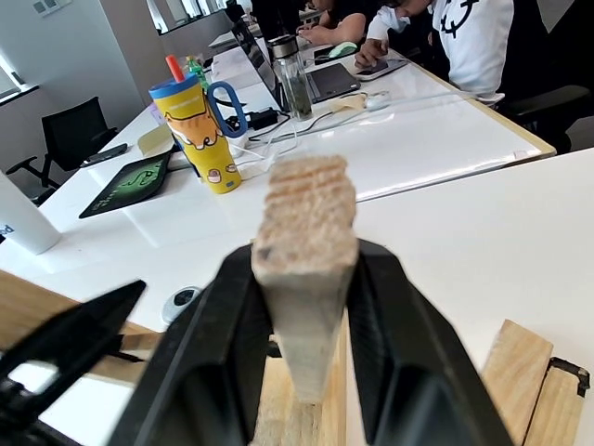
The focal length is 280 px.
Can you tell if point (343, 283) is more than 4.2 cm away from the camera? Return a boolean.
true
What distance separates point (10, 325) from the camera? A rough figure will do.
14 cm
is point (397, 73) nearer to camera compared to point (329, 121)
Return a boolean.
false
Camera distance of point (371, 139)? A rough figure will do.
57 cm
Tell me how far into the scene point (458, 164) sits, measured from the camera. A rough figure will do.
44 cm
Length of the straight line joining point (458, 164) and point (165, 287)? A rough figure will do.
48 cm
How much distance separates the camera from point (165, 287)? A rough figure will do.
41 cm
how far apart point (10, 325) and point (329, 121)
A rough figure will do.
68 cm
